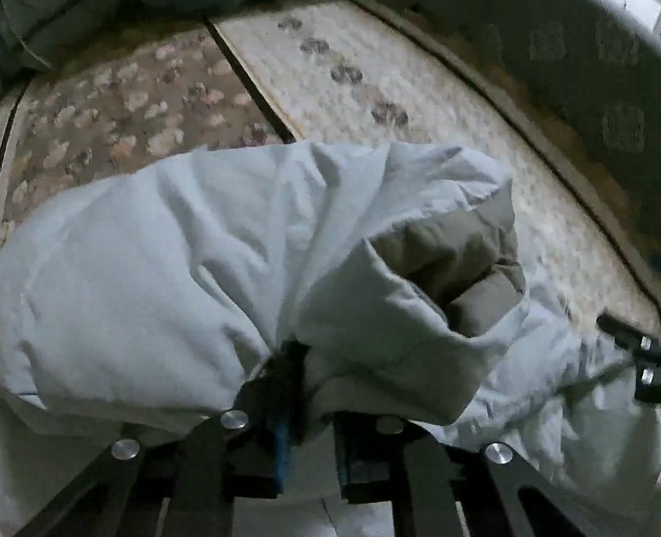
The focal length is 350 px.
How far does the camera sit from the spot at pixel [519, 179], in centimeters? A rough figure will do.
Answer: 39 cm
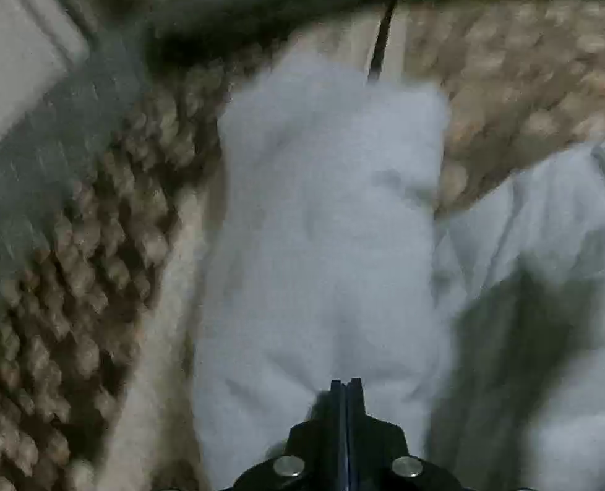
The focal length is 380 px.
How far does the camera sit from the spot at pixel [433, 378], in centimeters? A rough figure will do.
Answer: 14 cm
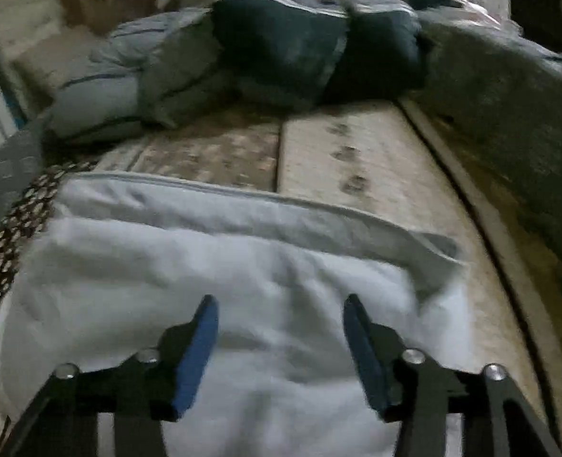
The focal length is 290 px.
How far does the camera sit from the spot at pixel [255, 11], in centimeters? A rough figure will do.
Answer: 61 cm
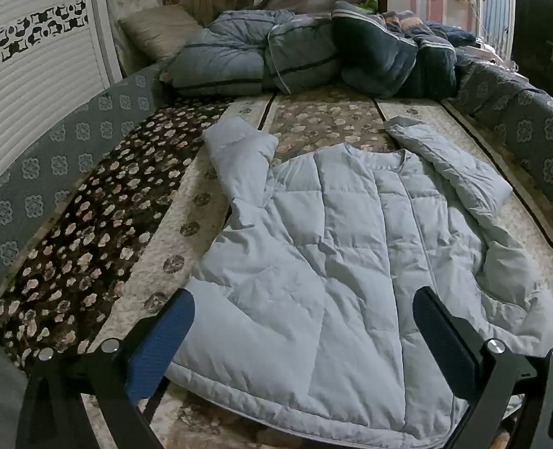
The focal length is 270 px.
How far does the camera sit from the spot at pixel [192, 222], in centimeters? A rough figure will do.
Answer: 58 cm
